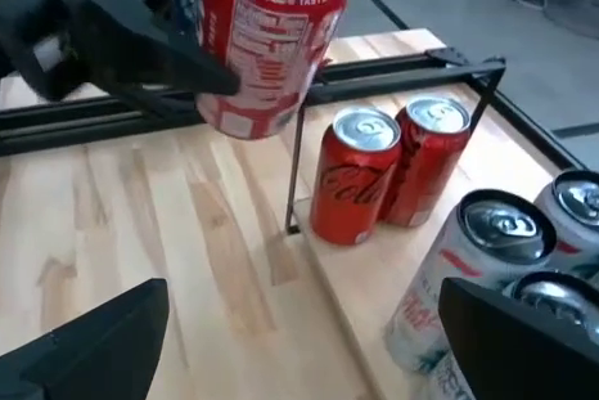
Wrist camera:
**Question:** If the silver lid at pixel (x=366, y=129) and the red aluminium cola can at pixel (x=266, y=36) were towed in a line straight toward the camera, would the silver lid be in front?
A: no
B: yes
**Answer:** A

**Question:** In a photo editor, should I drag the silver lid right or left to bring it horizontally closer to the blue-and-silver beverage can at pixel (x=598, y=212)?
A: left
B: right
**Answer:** B

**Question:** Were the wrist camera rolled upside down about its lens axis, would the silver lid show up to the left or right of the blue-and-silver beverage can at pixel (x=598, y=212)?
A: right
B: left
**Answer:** A

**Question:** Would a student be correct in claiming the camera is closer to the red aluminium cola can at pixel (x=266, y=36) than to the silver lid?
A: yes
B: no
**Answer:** A

